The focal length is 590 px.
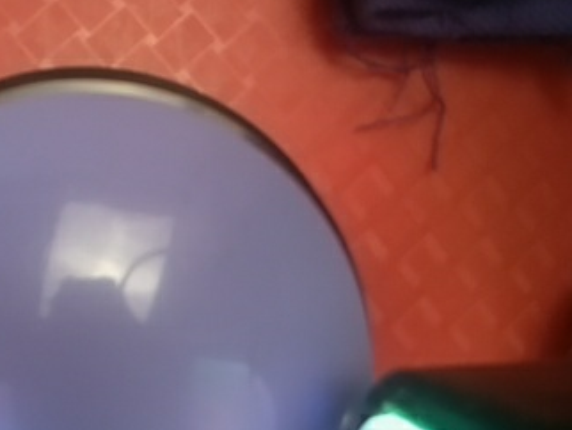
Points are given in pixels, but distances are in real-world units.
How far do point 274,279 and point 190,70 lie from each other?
4.5cm

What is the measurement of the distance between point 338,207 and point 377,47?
0.096 ft

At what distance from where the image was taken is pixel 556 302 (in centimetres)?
11.9

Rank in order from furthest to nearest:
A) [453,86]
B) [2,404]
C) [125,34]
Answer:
[453,86]
[125,34]
[2,404]

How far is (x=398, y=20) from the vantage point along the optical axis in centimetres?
10.1

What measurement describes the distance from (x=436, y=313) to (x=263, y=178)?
5.4 centimetres

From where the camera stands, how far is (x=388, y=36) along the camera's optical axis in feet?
0.337

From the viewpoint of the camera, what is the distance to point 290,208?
7.1 cm

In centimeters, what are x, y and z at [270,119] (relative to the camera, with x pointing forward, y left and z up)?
(10.2, 0.2, 1.6)

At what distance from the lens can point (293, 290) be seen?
70mm

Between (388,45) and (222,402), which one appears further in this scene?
(388,45)

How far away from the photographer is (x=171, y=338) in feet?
0.208

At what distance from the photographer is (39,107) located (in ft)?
0.201

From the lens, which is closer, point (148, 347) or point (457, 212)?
point (148, 347)

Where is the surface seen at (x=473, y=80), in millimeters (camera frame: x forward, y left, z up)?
(116, -34, 24)

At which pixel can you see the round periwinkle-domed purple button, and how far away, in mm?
(84, 374), 60 mm

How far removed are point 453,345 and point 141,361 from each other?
67mm

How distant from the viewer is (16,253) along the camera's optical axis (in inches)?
2.31
